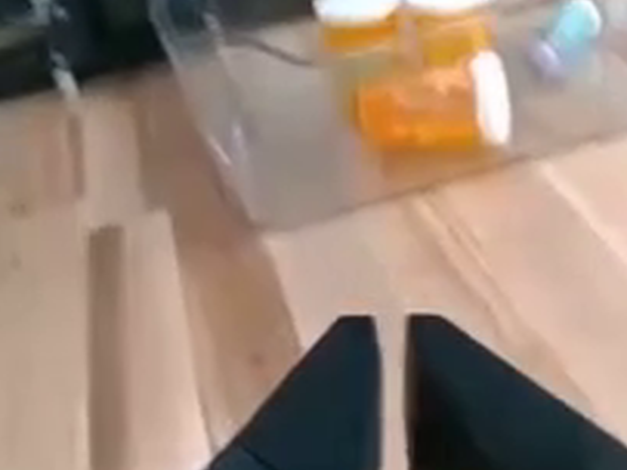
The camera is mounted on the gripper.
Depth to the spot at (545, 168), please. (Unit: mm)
approx. 467 mm
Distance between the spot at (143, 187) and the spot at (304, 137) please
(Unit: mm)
approx. 124 mm
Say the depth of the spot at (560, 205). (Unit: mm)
approx. 440 mm
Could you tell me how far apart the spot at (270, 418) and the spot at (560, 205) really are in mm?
approx. 378 mm
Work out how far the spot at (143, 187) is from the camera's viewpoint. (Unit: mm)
approx. 535 mm
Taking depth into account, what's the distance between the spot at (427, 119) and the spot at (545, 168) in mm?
approx. 61 mm
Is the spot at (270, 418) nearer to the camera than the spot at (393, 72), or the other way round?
the spot at (270, 418)
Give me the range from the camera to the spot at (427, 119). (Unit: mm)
approx. 456 mm
